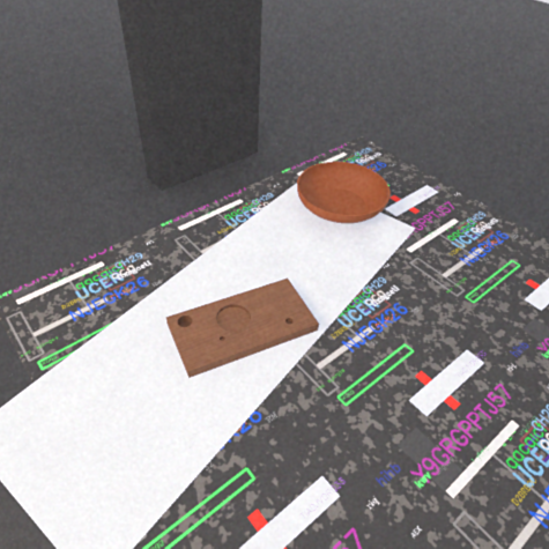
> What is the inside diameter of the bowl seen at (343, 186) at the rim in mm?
About 141 mm
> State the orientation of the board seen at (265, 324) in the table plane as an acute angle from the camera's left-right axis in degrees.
About 26 degrees
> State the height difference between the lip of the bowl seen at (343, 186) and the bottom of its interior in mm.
About 34 mm
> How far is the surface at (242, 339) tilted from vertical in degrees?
About 90 degrees
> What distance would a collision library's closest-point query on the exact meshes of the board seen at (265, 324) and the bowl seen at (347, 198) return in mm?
About 129 mm
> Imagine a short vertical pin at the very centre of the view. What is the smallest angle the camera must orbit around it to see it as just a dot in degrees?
About 44 degrees
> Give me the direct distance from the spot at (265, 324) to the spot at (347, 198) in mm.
About 307 mm
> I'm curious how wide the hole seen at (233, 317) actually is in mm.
About 43 mm
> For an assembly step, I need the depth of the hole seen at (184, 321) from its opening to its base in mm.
About 12 mm
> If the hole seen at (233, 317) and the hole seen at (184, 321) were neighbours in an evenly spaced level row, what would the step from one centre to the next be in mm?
About 60 mm
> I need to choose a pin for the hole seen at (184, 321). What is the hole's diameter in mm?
About 19 mm
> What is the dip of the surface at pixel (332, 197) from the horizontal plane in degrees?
About 0 degrees
